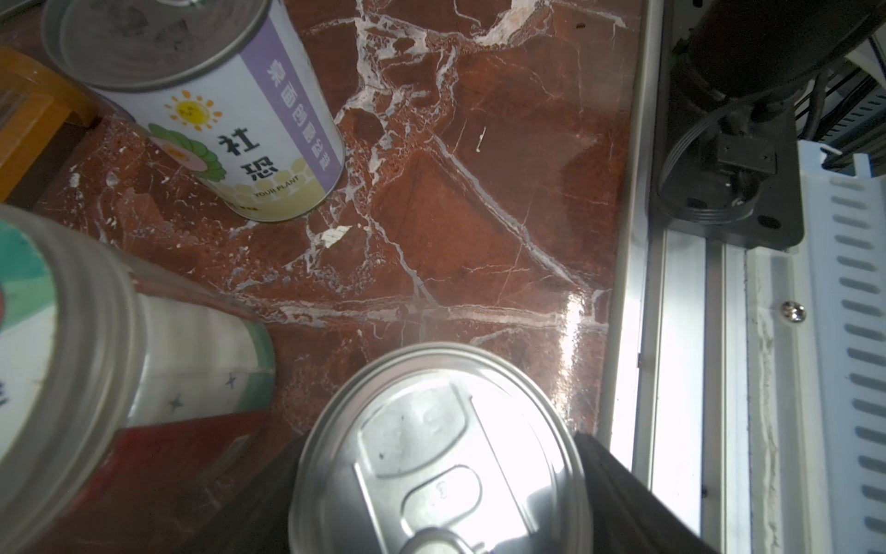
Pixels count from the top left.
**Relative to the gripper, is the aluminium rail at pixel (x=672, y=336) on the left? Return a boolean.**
false

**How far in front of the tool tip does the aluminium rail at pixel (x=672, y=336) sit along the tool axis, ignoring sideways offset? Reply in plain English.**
6.0cm along the approach axis.

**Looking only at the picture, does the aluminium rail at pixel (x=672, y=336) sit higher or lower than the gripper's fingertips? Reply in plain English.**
The aluminium rail at pixel (x=672, y=336) is higher in the picture.

